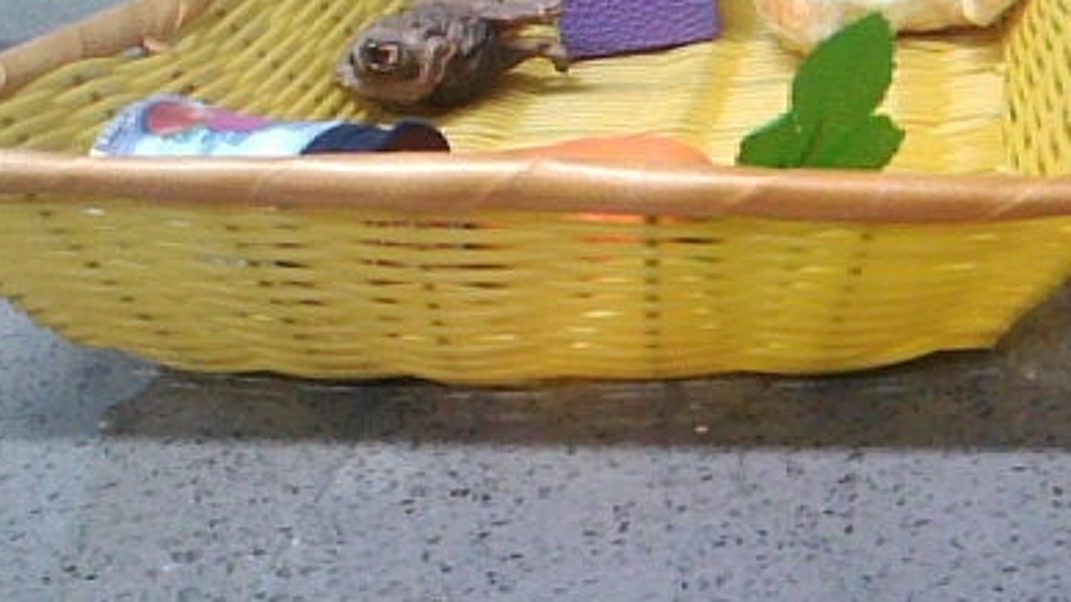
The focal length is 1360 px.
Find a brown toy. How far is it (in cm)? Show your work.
Location: (431, 53)
Endpoints: (341, 79), (559, 8)
Apparent size = √((559 − 341)² + (79 − 8)²) = 229 px
Real size ≈ 7.8 cm
Depth = focal length × real size / apparent size = 1360 × 7.8 / 229 = 46.3 cm
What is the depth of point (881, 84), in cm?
29.1
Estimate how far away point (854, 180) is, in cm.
24.5
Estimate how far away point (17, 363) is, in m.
0.342
